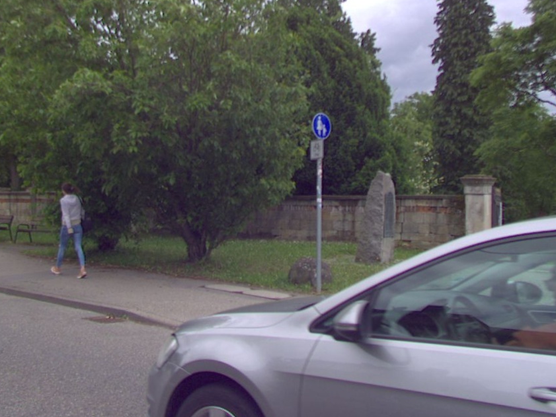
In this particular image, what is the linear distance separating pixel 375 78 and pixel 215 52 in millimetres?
9747

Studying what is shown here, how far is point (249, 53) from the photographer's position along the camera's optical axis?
13.9 m

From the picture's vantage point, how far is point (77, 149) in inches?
451

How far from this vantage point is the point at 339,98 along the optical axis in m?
19.0

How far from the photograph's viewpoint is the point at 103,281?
42.0 ft

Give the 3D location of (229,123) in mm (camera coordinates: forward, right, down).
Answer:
(11586, -863, -1469)

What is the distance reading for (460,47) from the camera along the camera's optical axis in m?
52.7

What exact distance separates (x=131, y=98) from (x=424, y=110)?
59.8m

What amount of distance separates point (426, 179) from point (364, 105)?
9.15 ft

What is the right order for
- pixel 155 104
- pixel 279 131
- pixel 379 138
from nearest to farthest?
pixel 155 104, pixel 279 131, pixel 379 138

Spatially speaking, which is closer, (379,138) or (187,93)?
(187,93)

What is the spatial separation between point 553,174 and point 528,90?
6.61m

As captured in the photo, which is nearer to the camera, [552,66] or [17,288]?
[17,288]

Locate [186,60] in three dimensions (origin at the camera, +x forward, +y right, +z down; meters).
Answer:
(11.13, -1.59, -2.47)

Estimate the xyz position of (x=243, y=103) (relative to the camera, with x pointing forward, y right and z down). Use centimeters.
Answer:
(1121, -61, -175)

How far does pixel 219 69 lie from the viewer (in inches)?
465

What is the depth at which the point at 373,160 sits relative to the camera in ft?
62.7

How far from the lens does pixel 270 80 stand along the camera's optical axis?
12.4 meters

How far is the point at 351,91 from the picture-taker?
1924 centimetres

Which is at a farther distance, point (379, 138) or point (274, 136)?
point (379, 138)

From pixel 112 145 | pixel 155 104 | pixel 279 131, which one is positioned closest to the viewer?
pixel 155 104

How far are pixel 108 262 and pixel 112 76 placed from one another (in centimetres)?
488

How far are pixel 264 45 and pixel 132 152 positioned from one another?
13.8 feet
